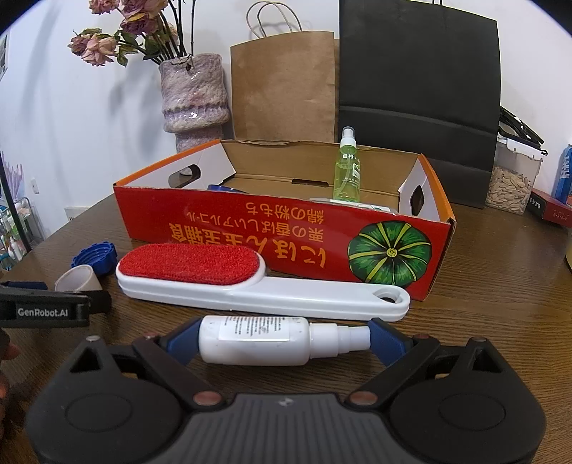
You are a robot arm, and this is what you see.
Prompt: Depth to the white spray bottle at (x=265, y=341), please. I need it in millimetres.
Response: Maybe 122 millimetres.

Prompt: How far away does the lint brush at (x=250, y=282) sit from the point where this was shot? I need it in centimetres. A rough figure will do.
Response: About 18 centimetres from the camera.

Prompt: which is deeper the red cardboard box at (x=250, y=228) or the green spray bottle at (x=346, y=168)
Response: The green spray bottle, I'd say.

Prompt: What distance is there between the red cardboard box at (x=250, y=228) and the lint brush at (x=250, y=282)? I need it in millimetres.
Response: 48 millimetres or so.

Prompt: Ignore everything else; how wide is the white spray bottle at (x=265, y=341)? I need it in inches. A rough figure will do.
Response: 1 inch wide.

